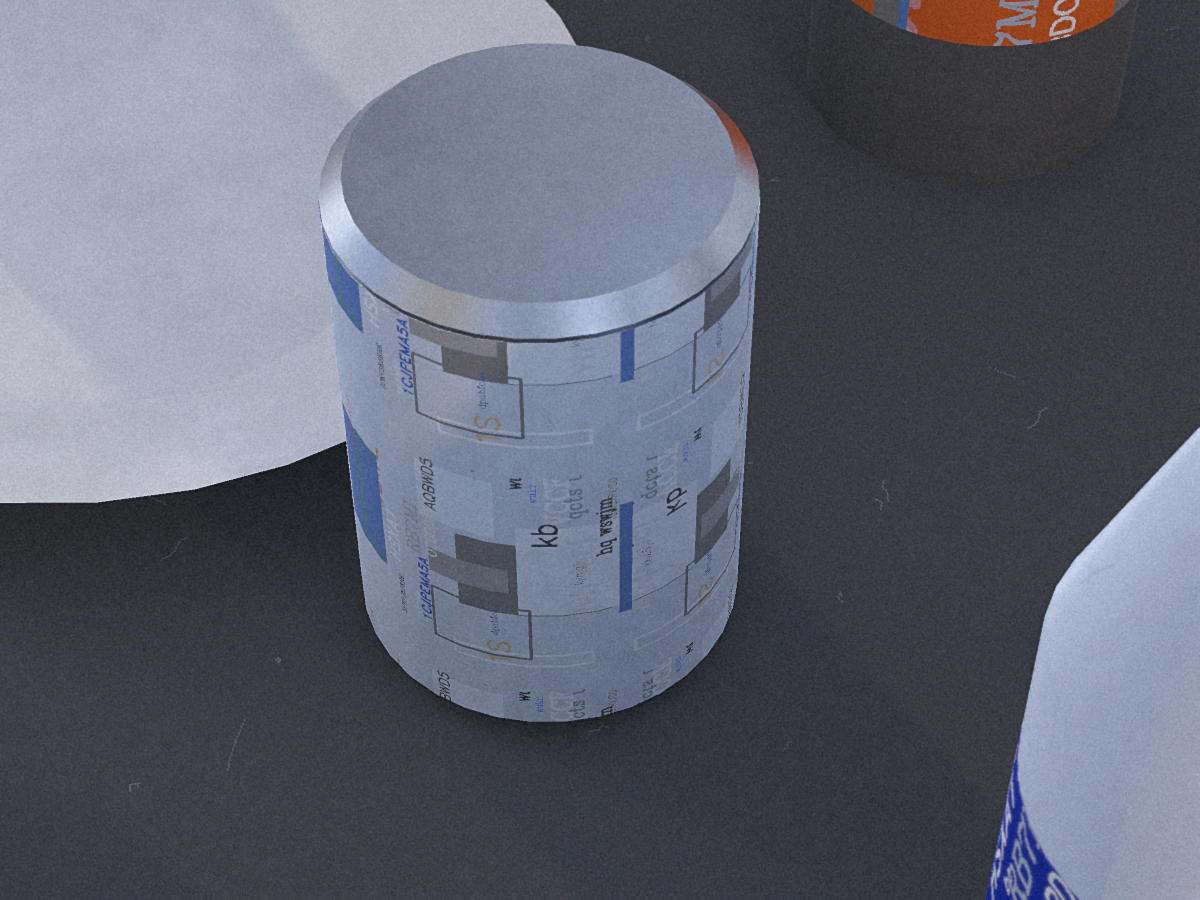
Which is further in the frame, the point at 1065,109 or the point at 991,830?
the point at 1065,109

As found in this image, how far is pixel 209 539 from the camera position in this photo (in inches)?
19.56

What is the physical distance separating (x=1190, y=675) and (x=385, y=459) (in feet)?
0.598

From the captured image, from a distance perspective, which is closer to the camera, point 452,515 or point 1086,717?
point 1086,717

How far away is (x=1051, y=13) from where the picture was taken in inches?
21.13

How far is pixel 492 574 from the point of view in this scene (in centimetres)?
42.9

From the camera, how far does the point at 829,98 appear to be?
0.579 m

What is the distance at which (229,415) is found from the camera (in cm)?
50.7

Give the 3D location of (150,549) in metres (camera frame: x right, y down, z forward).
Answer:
(-0.091, 0.020, 0.495)

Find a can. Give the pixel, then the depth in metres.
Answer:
(544, 374), 0.391 metres

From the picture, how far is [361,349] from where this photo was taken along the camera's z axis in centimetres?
40.8

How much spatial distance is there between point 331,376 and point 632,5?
0.512ft

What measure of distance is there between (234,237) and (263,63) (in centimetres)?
6.3

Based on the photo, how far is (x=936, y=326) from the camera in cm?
53.8

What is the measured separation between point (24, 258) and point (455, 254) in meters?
0.189

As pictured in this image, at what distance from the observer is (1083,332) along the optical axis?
53.7 cm

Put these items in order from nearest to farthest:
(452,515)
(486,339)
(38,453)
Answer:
(486,339)
(452,515)
(38,453)

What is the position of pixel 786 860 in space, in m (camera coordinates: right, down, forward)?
(0.034, 0.075, 0.444)
